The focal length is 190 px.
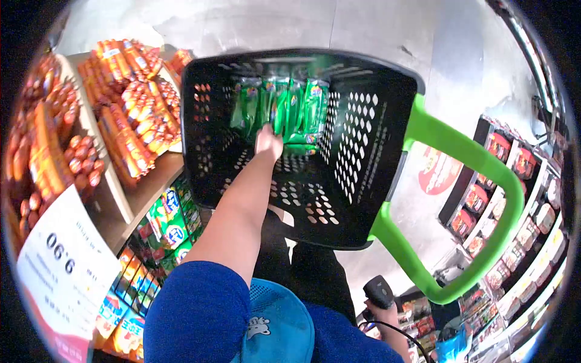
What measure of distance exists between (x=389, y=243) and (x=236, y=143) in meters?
0.651

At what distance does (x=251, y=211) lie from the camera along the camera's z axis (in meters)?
0.295

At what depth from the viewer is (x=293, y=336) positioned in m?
0.167

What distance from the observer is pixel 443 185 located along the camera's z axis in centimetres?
101.1

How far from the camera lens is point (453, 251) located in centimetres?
155.6

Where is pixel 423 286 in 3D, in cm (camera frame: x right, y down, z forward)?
(21.4, 15.6, 21.2)

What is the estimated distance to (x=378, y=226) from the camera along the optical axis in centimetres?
33.6

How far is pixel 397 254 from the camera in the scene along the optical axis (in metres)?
0.281

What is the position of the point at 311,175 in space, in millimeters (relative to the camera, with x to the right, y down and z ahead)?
(74, -49, 647)

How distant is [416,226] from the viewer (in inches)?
48.39

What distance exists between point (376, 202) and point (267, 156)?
25.8cm

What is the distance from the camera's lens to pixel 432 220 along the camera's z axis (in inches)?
47.48

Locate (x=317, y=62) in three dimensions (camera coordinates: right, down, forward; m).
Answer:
(0.091, -0.422, 0.509)

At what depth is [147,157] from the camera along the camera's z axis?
0.264 meters
